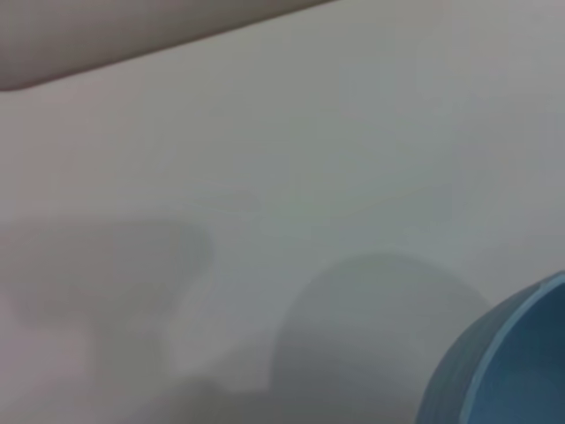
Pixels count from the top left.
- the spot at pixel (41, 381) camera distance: 248 mm
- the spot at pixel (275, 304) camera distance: 281 mm
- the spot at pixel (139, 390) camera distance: 252 mm
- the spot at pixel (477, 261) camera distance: 312 mm
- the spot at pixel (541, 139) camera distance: 360 mm
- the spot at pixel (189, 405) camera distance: 253 mm
